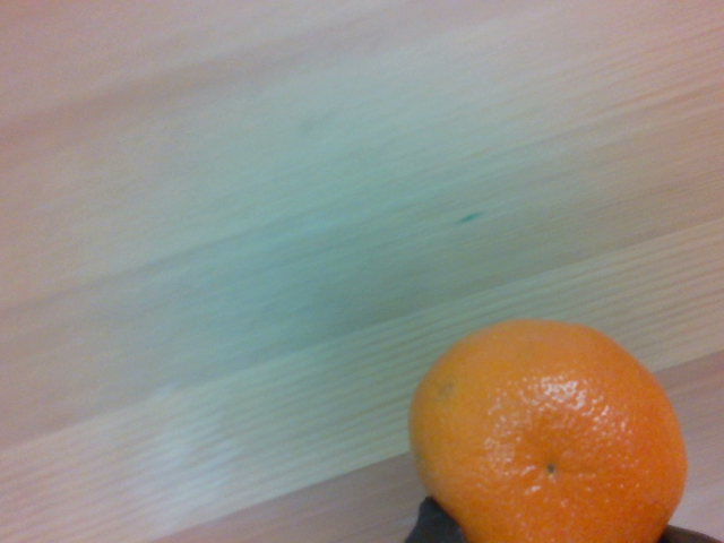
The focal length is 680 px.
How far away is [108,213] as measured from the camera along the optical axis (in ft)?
0.639

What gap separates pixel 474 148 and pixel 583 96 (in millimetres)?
35

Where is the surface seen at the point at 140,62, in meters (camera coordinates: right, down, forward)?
(-0.064, -0.061, 0.199)

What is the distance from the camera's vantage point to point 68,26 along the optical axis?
7.87 inches

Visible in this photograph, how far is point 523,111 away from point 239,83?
0.083 m

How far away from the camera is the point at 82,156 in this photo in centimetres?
19.6

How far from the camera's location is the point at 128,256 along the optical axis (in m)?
0.194

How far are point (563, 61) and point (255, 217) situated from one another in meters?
0.101

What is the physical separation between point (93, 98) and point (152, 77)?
0.70 inches

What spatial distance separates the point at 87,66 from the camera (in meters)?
0.199

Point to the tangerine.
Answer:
(548, 436)

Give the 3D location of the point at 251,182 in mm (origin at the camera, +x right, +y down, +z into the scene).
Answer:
(-31, -26, 196)

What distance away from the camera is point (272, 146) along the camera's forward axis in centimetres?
19.7

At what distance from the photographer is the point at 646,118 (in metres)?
0.201

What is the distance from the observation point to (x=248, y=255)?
0.195m
